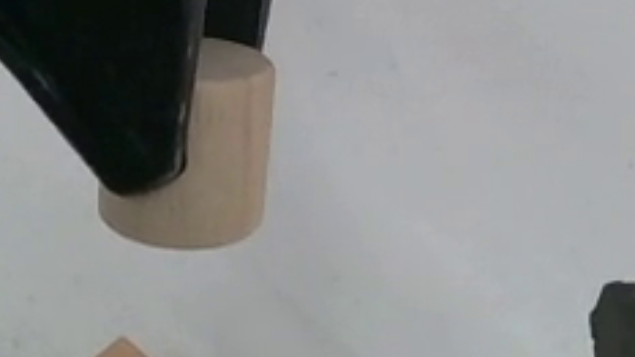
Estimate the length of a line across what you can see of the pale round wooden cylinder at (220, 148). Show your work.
True size ≈ 3.6 cm
Edge pixels: (154, 247), (274, 68)
Apparent size = √((274 − 154)² + (247 − 68)²) = 216 px
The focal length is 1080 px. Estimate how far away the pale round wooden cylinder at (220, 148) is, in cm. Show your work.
Distance from the camera = focal length × true size ÷ apparent size = 1080 × 3.6 ÷ 216 = 18.0 cm
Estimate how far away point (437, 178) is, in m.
0.509
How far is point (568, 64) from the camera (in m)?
0.571
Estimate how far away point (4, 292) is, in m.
0.430
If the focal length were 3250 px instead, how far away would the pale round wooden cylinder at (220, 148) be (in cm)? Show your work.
Distance from the camera = focal length × true size ÷ apparent size = 3250 × 3.6 ÷ 216 = 54.2 cm
